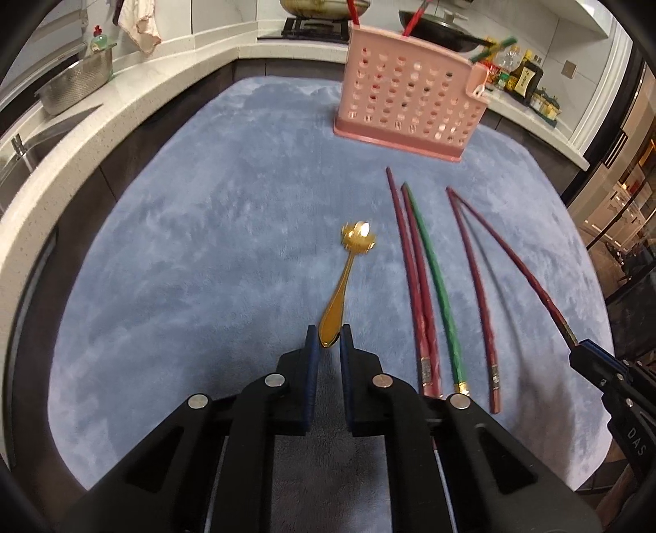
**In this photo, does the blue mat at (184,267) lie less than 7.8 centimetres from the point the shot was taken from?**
No.

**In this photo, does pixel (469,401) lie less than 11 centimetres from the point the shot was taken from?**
Yes.

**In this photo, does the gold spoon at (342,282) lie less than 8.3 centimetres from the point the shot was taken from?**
No.

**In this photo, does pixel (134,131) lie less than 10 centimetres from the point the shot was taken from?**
No.

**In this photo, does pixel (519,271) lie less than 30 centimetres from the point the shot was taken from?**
Yes.

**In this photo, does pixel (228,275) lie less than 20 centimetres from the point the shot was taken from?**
Yes.

